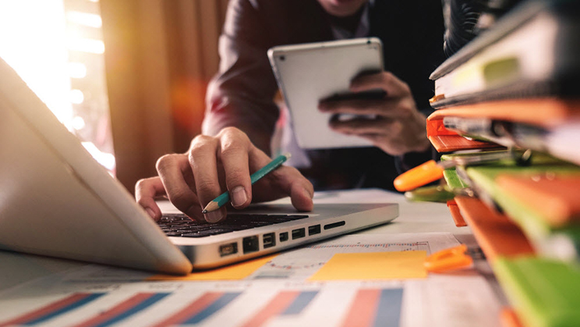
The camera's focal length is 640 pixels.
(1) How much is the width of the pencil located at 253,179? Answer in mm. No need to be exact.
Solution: 7
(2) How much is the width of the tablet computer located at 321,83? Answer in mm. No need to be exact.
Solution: 134
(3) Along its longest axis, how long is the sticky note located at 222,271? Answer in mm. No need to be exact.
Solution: 79
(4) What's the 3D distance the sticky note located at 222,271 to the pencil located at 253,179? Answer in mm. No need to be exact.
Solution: 147
